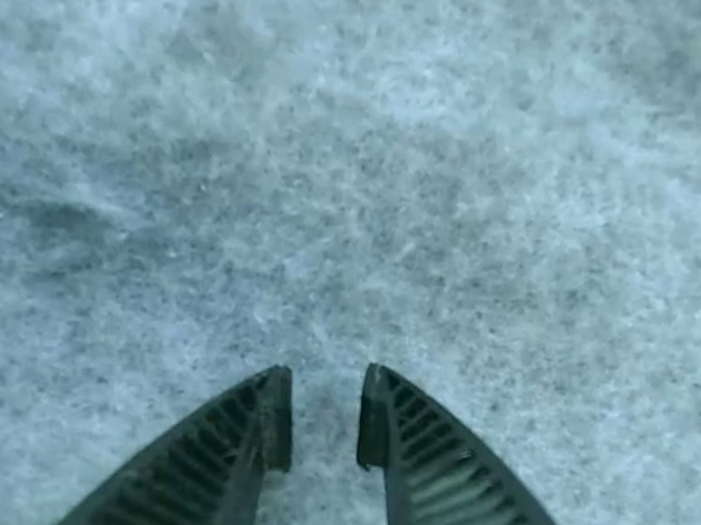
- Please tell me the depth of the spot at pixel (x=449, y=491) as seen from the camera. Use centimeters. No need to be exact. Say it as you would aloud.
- nine centimetres
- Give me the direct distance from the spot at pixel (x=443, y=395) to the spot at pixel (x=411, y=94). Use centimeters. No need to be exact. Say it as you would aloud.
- six centimetres
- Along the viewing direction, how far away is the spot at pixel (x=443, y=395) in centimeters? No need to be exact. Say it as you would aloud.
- thirteen centimetres
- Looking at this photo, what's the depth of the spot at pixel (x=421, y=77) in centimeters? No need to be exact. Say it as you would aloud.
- thirteen centimetres
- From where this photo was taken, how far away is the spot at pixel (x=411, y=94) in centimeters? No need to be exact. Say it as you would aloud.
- thirteen centimetres
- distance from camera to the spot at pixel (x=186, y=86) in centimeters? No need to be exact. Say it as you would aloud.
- twelve centimetres
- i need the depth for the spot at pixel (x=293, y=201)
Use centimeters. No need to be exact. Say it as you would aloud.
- twelve centimetres
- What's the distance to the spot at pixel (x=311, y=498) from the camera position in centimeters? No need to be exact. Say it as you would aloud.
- twelve centimetres
